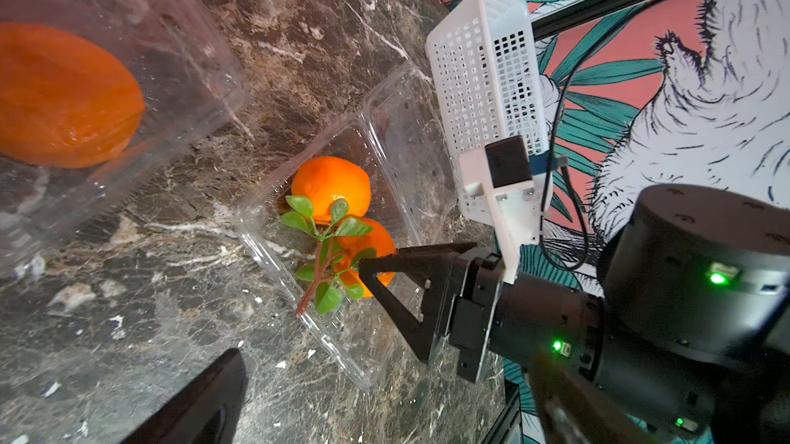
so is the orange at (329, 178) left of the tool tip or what Yes
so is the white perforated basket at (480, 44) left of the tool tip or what No
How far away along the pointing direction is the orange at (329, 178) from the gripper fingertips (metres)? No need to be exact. 0.13 metres more.
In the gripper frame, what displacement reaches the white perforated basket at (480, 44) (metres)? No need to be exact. Go 0.12 metres right, 0.08 metres up and 0.34 metres forward.
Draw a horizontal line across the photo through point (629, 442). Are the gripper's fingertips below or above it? In the photo, the gripper's fingertips are above point (629, 442).
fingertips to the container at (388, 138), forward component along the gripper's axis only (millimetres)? Approximately 289 millimetres.
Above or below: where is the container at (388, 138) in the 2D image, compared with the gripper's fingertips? In the 2D image, the container at (388, 138) is above the gripper's fingertips.
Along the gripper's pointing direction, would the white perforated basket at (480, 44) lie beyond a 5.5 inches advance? Yes
